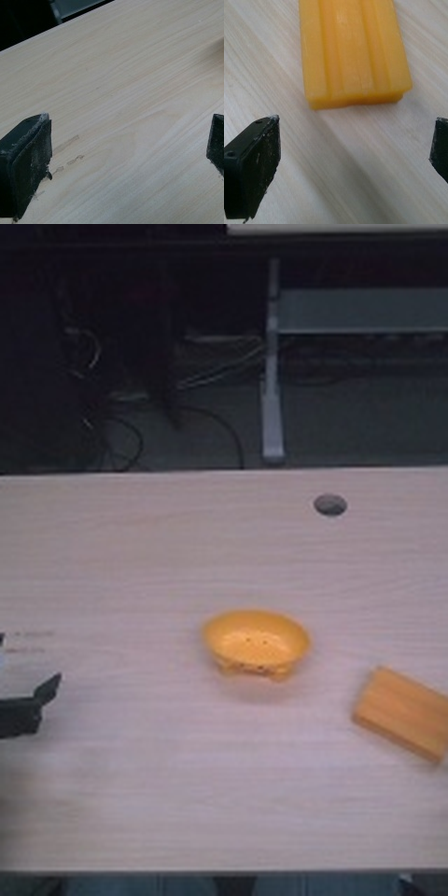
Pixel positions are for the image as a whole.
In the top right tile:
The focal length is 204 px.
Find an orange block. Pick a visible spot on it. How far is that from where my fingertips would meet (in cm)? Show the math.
Where the fingertips would meet: pixel (351, 123), depth ≈ 11.2 cm
Orange block: pixel (354, 51), depth ≈ 14.3 cm
Forward = object depth - fingertip depth = 14.3 - 11.2 = 3.1 cm
Right of the fingertips ≈ 0.4 cm
Down from the fingertips ≈ -4.9 cm
Total distance = sqrt(forward^2 + right^2 + down^2) = sqrt(3.1^2 + 0.4^2 + (-4.9)^2) = 5.8 cm
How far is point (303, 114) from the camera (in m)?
0.16
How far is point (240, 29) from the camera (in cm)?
17.9
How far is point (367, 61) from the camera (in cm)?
14.2
